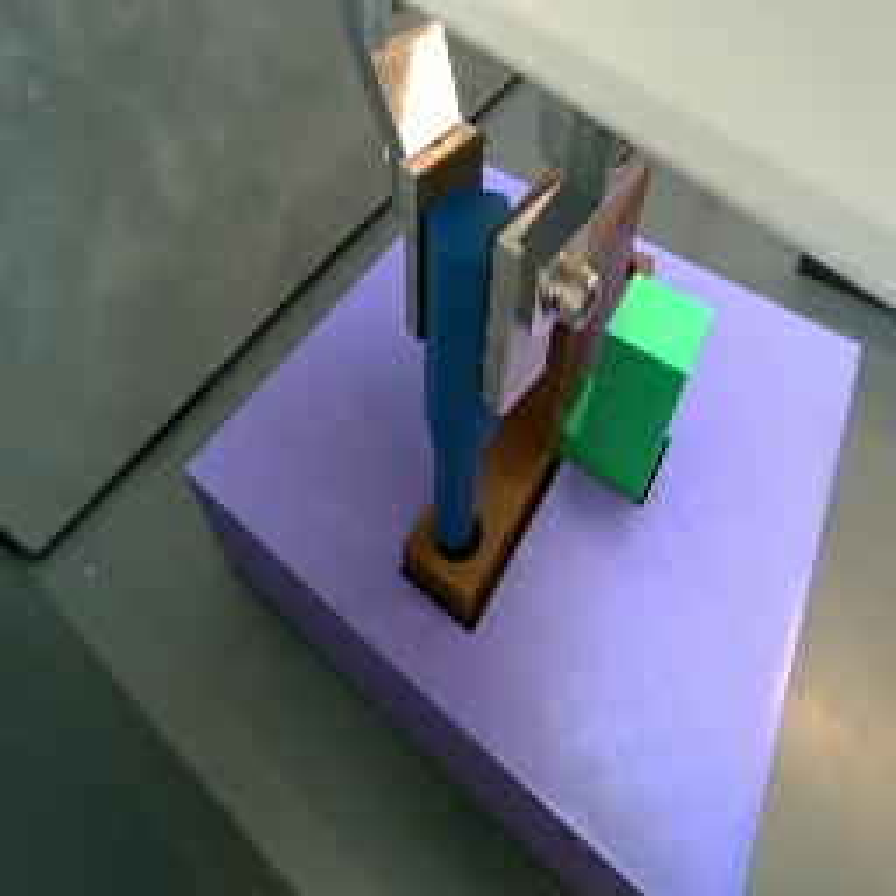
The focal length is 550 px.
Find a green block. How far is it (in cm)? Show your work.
Location: (642, 383)
Endpoints: (597, 372), (676, 400)
Size in pixels = sqrt((676 - 597)^2 + (400 - 372)^2) = 84 px
Actual size: about 2.8 cm
Depth = focal length * actual size / size in pixels = 550 * 2.8 / 84 = 18.3 cm
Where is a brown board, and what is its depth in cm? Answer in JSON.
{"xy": [519, 495], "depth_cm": 21.4}
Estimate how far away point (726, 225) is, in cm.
40.7
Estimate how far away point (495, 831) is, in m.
0.21
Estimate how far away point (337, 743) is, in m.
0.23
